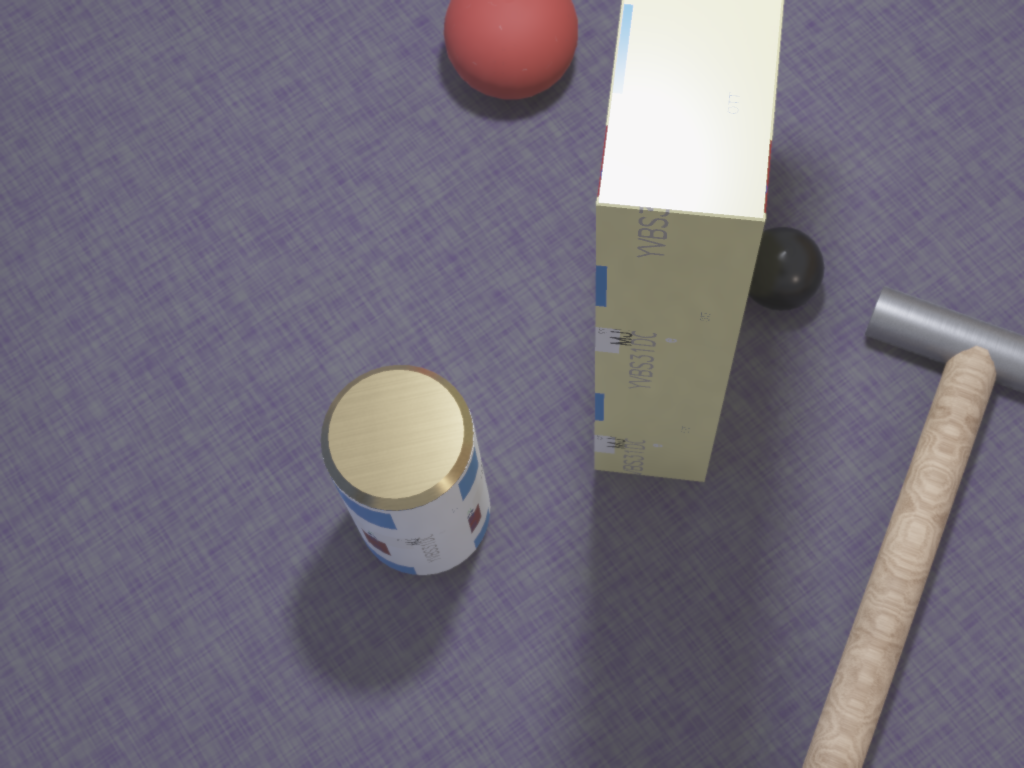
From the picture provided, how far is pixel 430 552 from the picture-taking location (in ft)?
2.336

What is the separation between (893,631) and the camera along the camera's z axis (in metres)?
0.708

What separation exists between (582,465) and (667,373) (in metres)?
0.147

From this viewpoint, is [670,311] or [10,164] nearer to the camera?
[670,311]

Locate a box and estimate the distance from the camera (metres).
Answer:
[679,224], 0.507 metres

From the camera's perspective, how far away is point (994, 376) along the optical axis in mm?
756

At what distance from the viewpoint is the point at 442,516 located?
67.0 cm

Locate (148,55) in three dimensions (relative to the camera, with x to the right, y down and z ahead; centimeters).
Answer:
(-20.7, -18.7, 87.0)

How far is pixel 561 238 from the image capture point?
81.6 cm

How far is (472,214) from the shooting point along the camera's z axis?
82.4 cm

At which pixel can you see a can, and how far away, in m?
(408,468), 0.645 m

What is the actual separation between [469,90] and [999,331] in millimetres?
313

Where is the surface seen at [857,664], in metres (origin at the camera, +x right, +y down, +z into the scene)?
(0.159, 0.129, 0.704)

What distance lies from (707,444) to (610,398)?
2.59 inches

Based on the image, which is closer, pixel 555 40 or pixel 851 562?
pixel 851 562

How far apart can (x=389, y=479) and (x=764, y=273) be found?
23.4 cm

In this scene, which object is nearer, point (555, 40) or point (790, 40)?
point (555, 40)

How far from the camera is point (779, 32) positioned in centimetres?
52.2

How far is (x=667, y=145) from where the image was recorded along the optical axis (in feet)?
1.666
